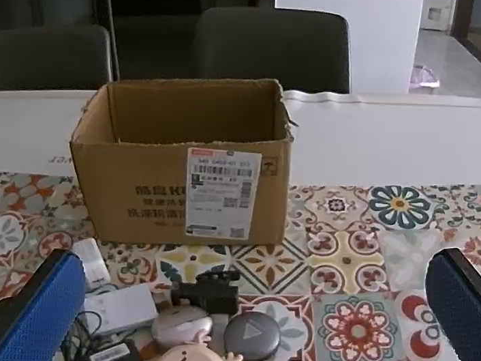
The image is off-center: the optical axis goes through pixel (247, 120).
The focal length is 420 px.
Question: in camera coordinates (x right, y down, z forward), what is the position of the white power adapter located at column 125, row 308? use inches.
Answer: (-5.3, 7.2, 15.7)

